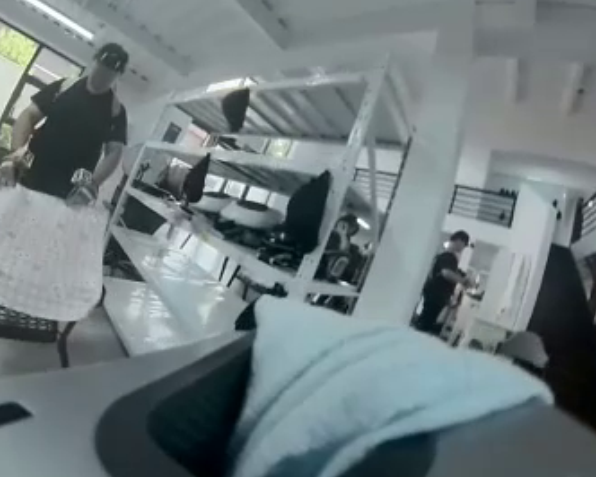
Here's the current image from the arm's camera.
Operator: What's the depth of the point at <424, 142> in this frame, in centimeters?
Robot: around 122.2 centimeters
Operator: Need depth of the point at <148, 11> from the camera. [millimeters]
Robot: around 2092 millimeters
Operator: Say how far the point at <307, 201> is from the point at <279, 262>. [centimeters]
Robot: around 29.4 centimeters
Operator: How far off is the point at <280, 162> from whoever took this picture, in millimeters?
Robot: around 1079 millimeters
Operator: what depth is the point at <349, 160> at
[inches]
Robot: around 35.0 inches
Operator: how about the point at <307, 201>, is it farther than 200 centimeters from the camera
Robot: no
